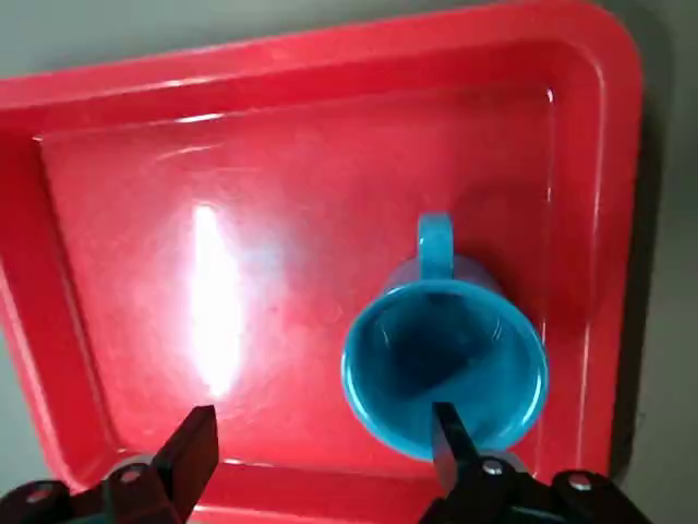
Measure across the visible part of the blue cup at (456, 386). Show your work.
Physical span ≈ 7.7 cm
Opposite edges: (384, 293), (505, 449)
Span in the image = √((505 - 384)² + (449 - 293)²) = 197 px
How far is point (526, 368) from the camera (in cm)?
16.5
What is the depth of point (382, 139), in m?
0.205
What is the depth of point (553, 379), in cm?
21.0
